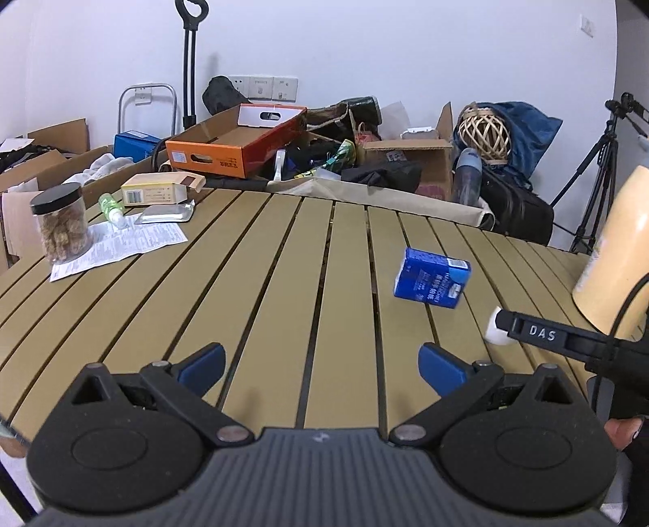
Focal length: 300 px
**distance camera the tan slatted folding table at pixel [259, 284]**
approximately 332 mm

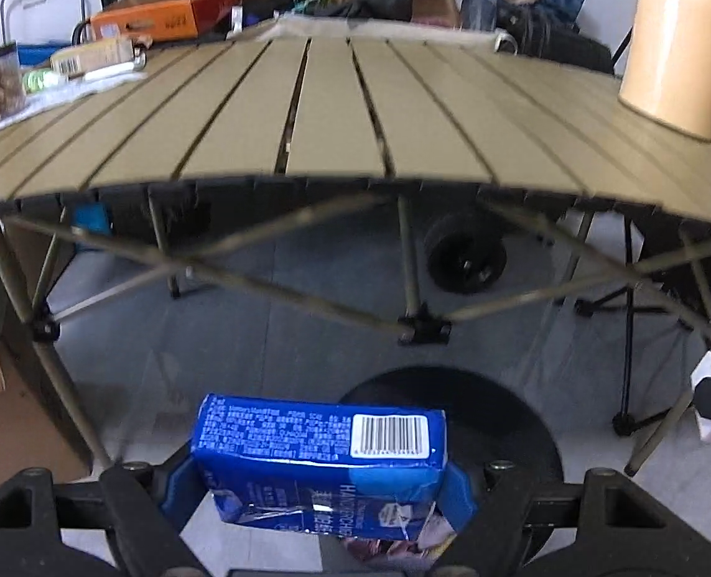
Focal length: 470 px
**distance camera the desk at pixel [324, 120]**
approximately 321 mm

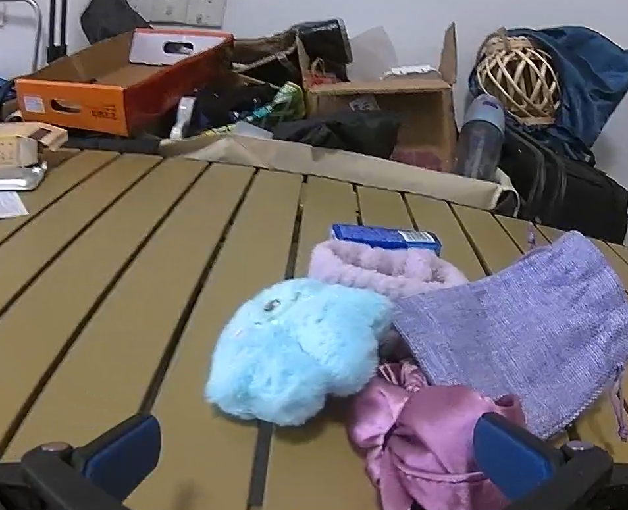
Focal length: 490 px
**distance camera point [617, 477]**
approximately 78 mm

